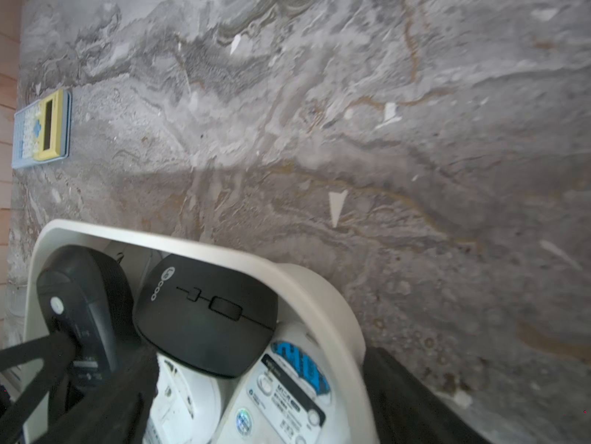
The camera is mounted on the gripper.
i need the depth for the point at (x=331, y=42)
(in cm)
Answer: 14.5 centimetres
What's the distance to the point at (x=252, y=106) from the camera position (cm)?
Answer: 16.9 centimetres
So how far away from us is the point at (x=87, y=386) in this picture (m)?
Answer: 0.140 metres
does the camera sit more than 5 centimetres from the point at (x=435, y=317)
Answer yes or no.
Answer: yes
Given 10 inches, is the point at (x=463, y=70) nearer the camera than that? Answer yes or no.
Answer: yes
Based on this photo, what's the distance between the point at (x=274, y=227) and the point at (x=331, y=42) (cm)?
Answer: 10.6 centimetres
